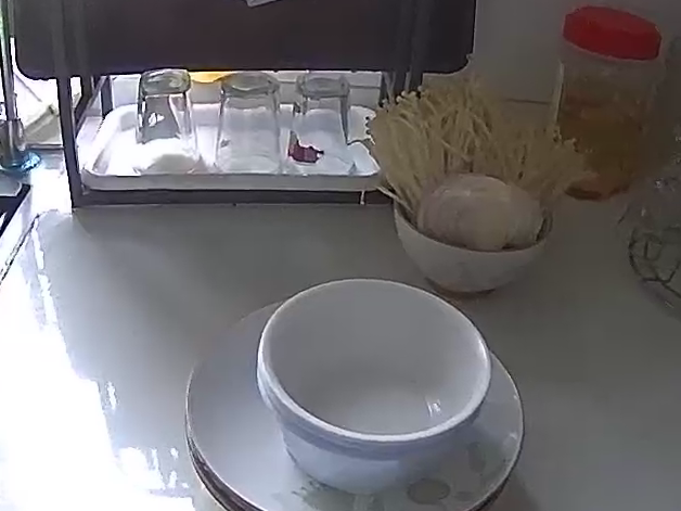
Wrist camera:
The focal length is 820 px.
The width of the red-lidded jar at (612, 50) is 93 mm.
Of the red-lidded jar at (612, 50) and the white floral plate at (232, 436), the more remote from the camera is the red-lidded jar.
